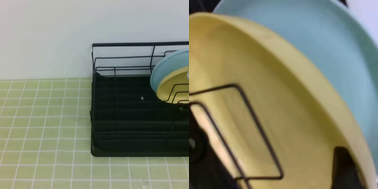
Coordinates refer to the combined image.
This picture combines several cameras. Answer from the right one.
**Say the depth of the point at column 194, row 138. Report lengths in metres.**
0.260 metres

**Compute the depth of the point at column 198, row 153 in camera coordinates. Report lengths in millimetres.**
261 millimetres

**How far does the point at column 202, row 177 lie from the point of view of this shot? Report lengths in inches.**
10.2 inches

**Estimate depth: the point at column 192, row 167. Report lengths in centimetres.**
25.5 centimetres

